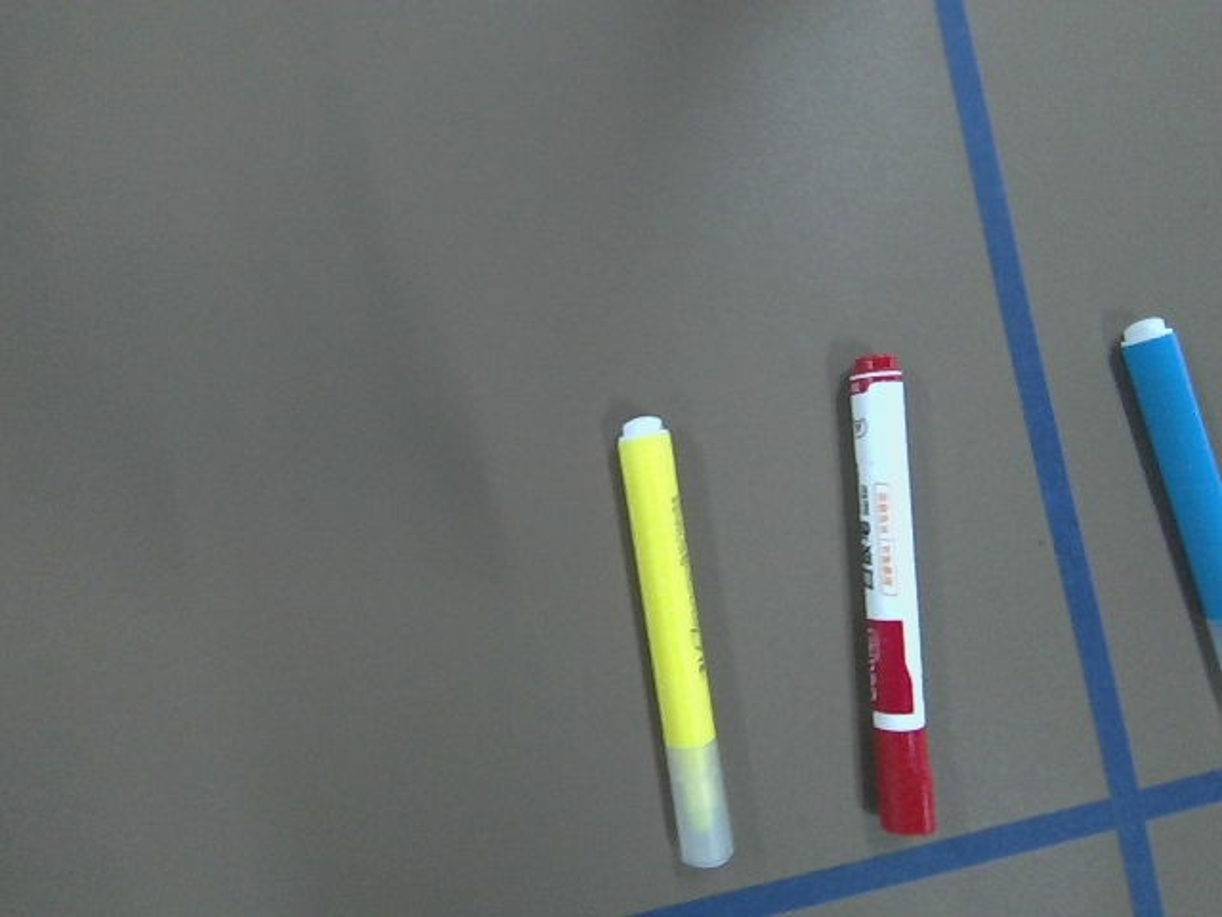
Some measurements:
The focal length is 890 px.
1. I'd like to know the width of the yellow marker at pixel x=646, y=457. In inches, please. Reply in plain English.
Probably around 0.6 inches.
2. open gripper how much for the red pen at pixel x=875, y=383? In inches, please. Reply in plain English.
I'd put it at 0.6 inches.
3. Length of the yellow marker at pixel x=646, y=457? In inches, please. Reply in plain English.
Probably 5.3 inches.
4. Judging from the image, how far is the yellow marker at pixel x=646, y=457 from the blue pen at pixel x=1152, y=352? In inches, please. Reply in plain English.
6.5 inches or so.
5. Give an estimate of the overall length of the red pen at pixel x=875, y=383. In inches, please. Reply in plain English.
5.7 inches or so.
